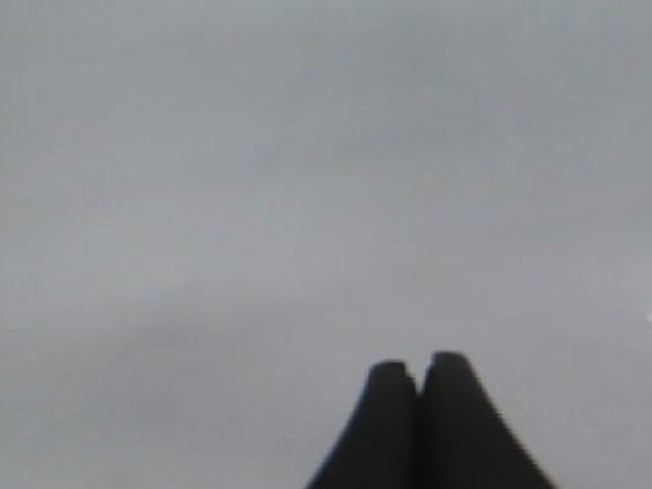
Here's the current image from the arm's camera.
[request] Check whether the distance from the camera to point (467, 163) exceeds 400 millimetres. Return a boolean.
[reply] false
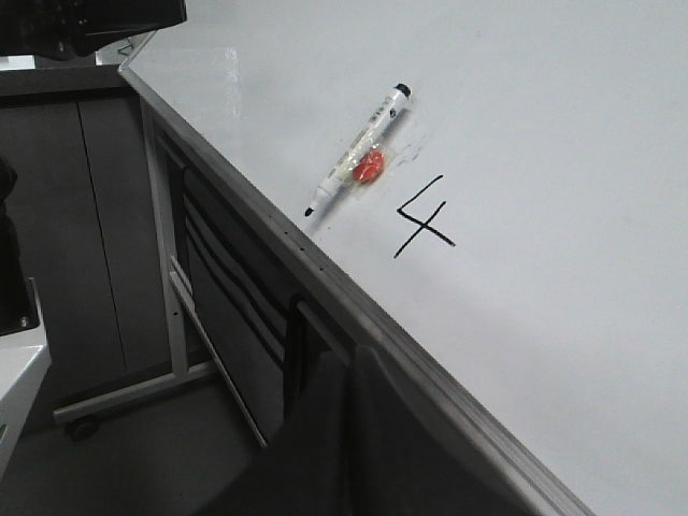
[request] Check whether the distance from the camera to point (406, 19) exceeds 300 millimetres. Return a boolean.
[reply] true
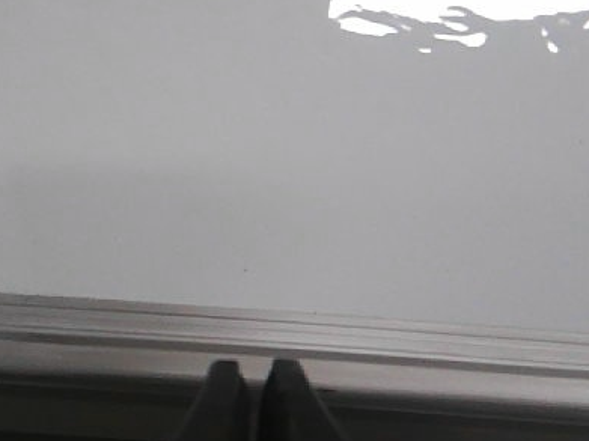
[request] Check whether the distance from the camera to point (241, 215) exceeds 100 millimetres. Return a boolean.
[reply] true
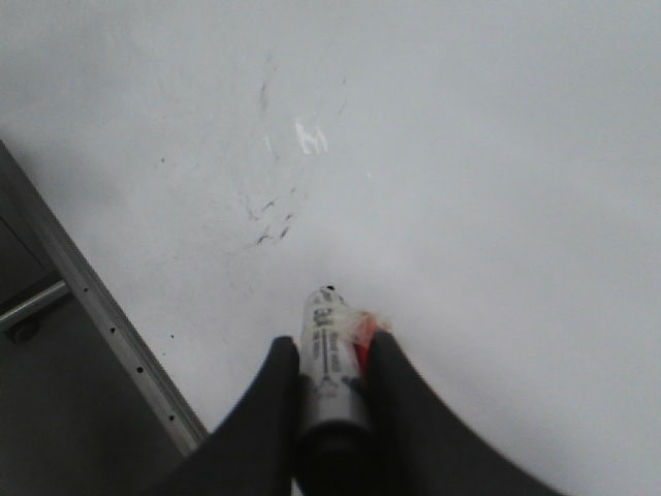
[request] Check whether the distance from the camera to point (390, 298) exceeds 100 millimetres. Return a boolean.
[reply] true
